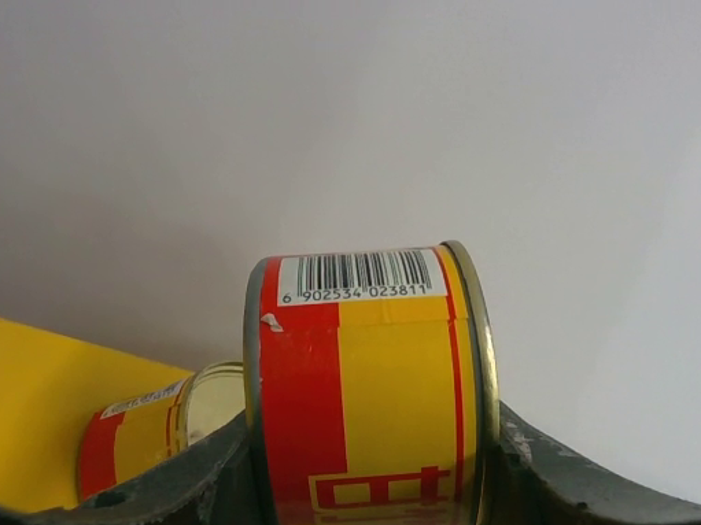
the tin at (x=369, y=363) separation from fingertips: 5.0 centimetres
